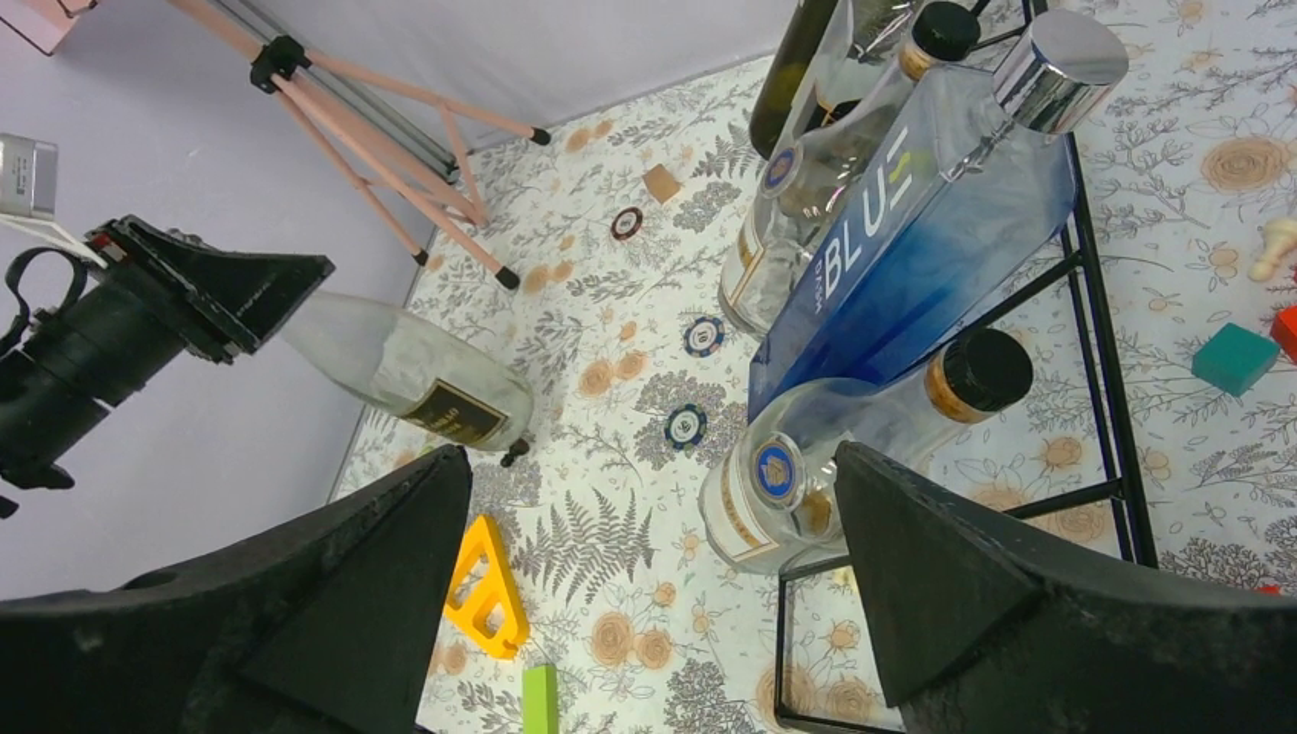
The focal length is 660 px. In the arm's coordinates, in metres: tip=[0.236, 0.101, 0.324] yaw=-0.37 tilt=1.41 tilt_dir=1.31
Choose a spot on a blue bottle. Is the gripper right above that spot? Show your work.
Blue bottle: pixel (961, 194)
Where the gripper would land: (966, 626)
Gap right in the picture ≈ 0.071 m
Gap up in the picture ≈ 0.115 m
Picture right, in the arm's axes = (cos(yaw), sin(yaw)) = (cos(-0.37), sin(-0.37)) = (0.932, -0.362)
Picture up, in the arm's axes = (-sin(yaw), cos(yaw)) = (0.362, 0.932)
Move = gap right × picture right + gap up × picture up = 0.071 × (0.932, -0.362) + 0.115 × (0.362, 0.932) = (0.108, 0.081) m
New position = tip + move = (0.236, 0.101) + (0.108, 0.081) = (0.344, 0.182) m
Distance to move = √(0.108² + 0.081²) = 0.135 m
Lined up (within 0.02 m)? 0.135 ≥ 0.02, so no
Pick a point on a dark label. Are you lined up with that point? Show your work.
Dark label: pixel (451, 413)
Where the gripper would land: (966, 626)
Gap right in the picture ≈ -0.342 m
Gap up in the picture ≈ 0.183 m
Picture right, in the arm's axes = (cos(yaw), sin(yaw)) = (cos(-0.37), sin(-0.37)) = (0.932, -0.362)
Picture up, in the arm's axes = (-sin(yaw), cos(yaw)) = (0.362, 0.932)
Move = gap right × picture right + gap up × picture up = -0.342 × (0.932, -0.362) + 0.183 × (0.362, 0.932) = (-0.252, 0.294) m
New position = tip + move = (0.236, 0.101) + (-0.252, 0.294) = (-0.016, 0.395) m
Distance to move = √((-0.252)² + 0.294²) = 0.387 m
Lined up (within 0.02 m)? 0.387 ≥ 0.02, so no
